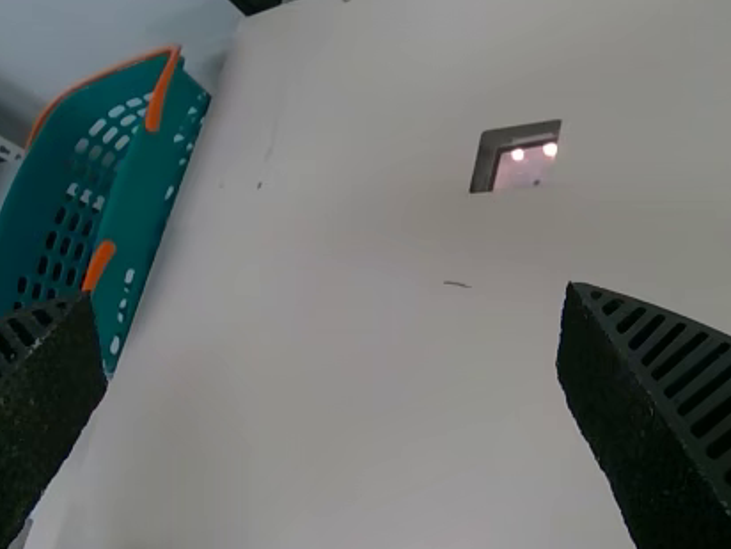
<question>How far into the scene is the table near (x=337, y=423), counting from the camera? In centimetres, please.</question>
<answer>about 48.8cm</answer>
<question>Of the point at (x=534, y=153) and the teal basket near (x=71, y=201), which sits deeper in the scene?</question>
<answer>the teal basket near (x=71, y=201)</answer>
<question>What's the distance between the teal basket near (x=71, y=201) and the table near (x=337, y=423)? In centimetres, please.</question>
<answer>about 57.2cm</answer>
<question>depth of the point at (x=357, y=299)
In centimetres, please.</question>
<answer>about 52.4cm</answer>
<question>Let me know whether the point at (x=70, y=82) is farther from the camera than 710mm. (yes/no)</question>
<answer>yes</answer>
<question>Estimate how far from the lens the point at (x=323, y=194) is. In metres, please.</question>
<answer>about 0.594m</answer>
